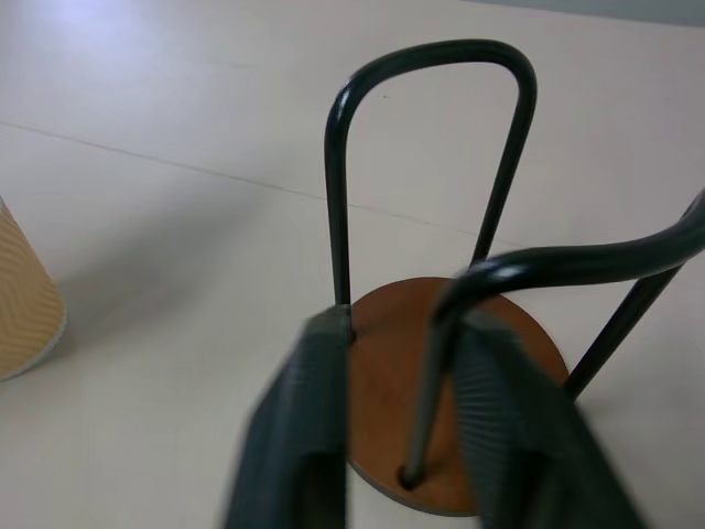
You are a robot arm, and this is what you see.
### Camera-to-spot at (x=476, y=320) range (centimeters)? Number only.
8.3

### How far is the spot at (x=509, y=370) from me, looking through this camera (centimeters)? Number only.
7.0

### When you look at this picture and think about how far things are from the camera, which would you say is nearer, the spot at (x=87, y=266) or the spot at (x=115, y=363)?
spot at (x=115, y=363)

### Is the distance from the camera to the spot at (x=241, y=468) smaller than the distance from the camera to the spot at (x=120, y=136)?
Yes

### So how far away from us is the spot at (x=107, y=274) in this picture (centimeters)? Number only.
24.7

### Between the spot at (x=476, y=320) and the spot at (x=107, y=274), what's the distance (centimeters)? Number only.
23.0

